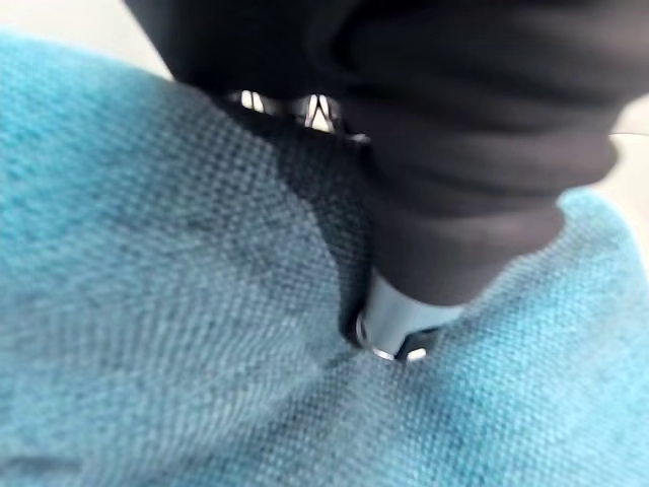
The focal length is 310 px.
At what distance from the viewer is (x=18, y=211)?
0.088 m

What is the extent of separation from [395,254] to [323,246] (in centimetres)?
2.8

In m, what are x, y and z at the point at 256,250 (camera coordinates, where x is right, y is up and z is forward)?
(-0.027, 0.001, 0.108)

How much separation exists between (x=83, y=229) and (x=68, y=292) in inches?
0.79

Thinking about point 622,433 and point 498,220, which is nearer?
point 498,220

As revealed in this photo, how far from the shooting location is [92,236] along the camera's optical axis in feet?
0.308

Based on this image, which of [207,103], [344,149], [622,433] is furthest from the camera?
[622,433]

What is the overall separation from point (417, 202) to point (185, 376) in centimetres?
9.7

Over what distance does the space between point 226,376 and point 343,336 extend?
0.050 m

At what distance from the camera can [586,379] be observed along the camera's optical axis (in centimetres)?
13.8

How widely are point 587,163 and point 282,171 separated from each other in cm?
7.8

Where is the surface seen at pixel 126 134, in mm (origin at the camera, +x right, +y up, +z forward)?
(-61, 35, 91)

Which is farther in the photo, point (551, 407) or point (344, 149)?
point (551, 407)

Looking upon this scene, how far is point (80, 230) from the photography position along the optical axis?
3.65 inches

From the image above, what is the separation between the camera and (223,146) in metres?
0.101

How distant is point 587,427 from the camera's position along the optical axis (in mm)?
131

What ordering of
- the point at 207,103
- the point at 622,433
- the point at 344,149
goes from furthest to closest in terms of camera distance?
the point at 622,433 → the point at 207,103 → the point at 344,149

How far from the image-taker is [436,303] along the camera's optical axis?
0.113 m

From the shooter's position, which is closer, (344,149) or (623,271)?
(344,149)

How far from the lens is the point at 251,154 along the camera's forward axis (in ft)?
0.329

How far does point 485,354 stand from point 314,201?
9.1 centimetres

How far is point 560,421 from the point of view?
112 millimetres

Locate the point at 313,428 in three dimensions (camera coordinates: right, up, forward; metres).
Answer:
(-0.008, -0.075, 0.131)
